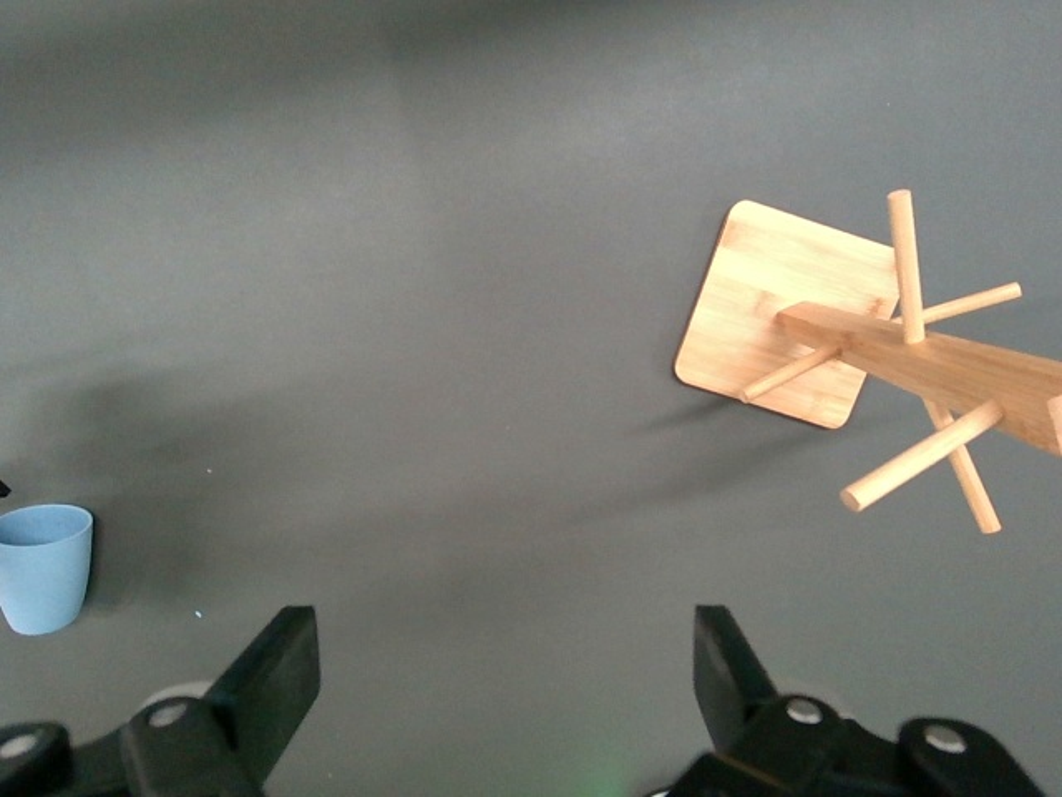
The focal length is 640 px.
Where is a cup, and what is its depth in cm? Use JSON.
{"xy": [45, 540], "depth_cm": 61.2}
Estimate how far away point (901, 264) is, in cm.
31.4
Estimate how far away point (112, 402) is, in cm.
61.2
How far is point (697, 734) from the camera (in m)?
0.646
